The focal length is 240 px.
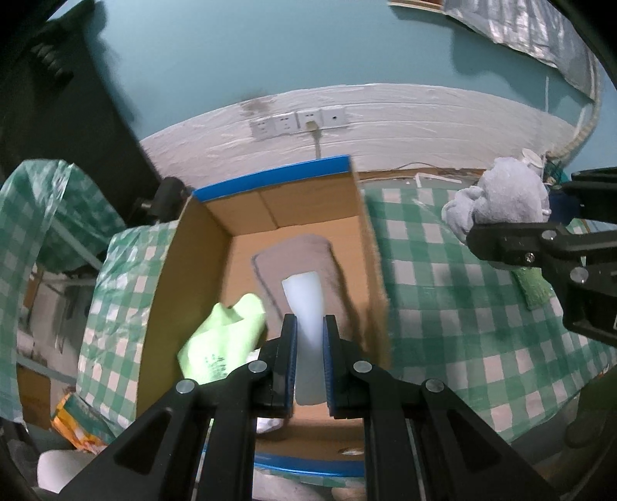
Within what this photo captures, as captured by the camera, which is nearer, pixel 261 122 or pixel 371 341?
pixel 371 341

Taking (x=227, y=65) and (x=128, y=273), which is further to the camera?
(x=227, y=65)

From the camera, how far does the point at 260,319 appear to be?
0.901ft

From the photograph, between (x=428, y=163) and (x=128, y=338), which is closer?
(x=128, y=338)

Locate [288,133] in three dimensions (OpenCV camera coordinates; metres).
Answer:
(-0.066, -0.454, 0.764)

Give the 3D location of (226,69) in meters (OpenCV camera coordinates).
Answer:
(-0.255, -0.602, 0.535)

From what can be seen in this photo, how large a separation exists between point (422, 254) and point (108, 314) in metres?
0.57

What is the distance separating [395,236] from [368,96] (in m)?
0.60

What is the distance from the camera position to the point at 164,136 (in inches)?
28.27

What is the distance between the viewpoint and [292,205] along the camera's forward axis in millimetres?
322

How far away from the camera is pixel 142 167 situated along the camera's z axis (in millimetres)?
759

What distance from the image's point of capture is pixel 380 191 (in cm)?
35.2

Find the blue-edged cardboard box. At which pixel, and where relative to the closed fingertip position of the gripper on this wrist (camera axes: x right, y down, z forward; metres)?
[270,216], offset (-0.053, -0.099, 0.209)

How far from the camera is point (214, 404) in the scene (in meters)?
0.06

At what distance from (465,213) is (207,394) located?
0.439ft

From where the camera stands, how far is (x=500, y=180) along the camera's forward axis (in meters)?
0.07

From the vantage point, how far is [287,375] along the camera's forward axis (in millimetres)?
77

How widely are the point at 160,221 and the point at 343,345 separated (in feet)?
2.94
